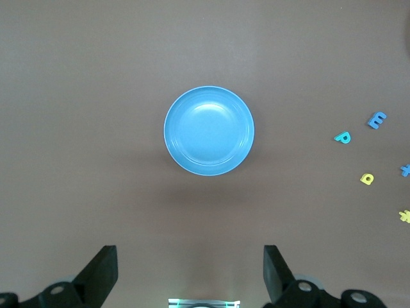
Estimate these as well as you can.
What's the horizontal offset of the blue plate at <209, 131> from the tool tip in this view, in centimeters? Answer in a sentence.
In the left-right direction, the blue plate at <209, 131> is displaced from the claw by 1.4 centimeters to the right.
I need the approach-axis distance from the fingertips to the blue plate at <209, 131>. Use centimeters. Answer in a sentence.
For the fingertips to be even with the blue plate at <209, 131>, the arm must advance 40.6 centimeters.
